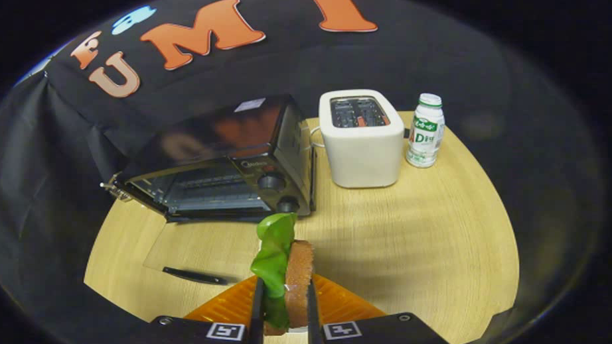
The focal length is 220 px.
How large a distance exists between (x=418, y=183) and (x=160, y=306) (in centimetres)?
62.5

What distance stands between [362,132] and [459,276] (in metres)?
0.32

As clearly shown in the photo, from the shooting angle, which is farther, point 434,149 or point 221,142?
point 434,149

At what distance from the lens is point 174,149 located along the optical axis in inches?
12.81

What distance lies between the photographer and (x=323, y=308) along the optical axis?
8.9 cm

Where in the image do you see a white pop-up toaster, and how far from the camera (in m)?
(362, 138), 0.330 m

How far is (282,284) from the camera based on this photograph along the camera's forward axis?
11.9 cm

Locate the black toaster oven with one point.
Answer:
[226,155]

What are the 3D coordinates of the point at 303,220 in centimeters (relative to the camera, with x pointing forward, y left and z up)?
(40.1, 0.5, -10.4)

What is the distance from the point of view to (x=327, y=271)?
1.035 feet

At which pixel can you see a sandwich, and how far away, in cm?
[297, 274], 12.8 cm

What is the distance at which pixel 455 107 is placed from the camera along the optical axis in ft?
1.97

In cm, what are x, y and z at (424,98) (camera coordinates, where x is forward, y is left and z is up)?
(37.3, -24.2, 18.1)

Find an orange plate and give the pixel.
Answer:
(342, 301)

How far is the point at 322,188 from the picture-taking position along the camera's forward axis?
0.46 metres

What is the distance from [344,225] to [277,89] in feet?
1.74

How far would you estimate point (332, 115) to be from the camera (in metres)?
0.39

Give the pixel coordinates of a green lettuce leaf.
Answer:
(274, 247)

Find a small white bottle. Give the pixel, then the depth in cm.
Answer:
(425, 130), 39.8 cm

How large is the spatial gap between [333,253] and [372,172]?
181 millimetres

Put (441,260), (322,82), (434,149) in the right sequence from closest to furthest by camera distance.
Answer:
1. (441,260)
2. (434,149)
3. (322,82)

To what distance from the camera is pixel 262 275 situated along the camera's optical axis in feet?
0.40

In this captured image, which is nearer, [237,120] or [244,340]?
[244,340]
